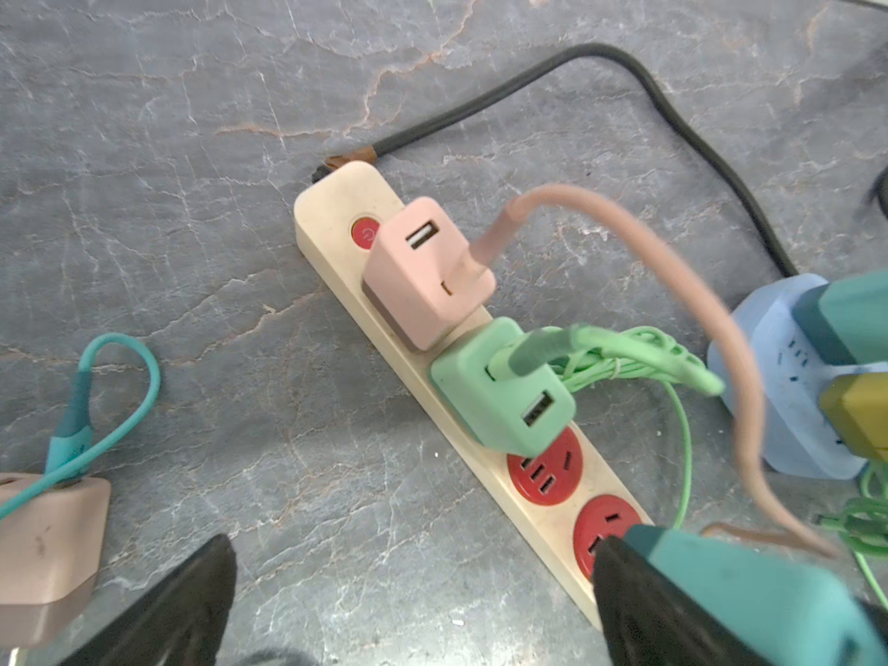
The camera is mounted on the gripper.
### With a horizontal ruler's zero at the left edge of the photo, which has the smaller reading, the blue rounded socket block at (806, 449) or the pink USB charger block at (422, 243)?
the pink USB charger block

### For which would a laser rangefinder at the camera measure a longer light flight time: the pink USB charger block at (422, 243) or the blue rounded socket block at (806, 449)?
the blue rounded socket block

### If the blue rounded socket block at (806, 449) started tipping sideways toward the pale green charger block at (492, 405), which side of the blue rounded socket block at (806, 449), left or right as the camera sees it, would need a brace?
left

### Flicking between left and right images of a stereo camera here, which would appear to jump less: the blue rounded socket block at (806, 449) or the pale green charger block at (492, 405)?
the blue rounded socket block

